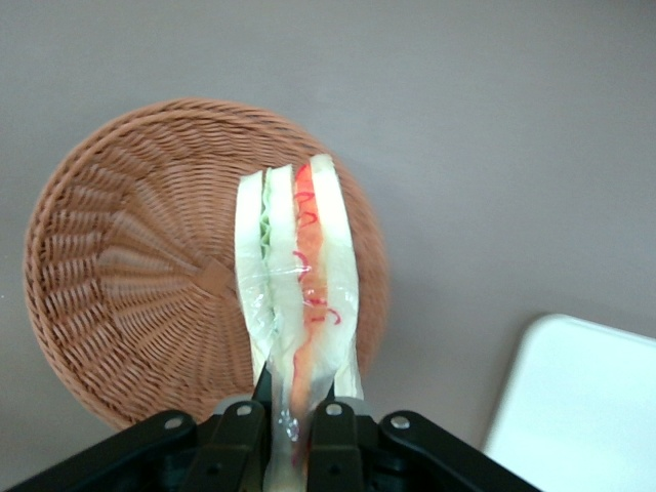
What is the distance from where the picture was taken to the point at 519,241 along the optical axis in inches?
14.53

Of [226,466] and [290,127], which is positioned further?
[290,127]

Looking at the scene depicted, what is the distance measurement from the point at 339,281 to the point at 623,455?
1.400 feet

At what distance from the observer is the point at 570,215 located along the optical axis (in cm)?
36.6

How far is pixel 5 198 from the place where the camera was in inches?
14.27

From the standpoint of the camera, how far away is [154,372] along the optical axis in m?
0.369

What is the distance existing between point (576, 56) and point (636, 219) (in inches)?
6.24

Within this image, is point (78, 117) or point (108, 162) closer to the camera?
point (108, 162)

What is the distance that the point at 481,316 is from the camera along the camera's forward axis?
378mm

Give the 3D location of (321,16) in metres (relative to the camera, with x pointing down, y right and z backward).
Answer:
(-0.204, -0.008, -0.344)

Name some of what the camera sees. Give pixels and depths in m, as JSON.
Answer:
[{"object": "flat cream-beige rectangular tray", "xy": [584, 411], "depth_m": 0.387}, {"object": "basket", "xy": [134, 297], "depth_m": 0.361}]

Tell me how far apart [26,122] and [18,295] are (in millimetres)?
160

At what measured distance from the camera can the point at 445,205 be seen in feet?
1.197

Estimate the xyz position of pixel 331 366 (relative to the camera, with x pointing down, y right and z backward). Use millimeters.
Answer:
(39, 0, -134)

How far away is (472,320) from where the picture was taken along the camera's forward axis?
378mm

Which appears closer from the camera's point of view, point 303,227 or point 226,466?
point 226,466

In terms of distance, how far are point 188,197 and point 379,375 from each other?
244 millimetres

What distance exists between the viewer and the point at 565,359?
0.381 metres
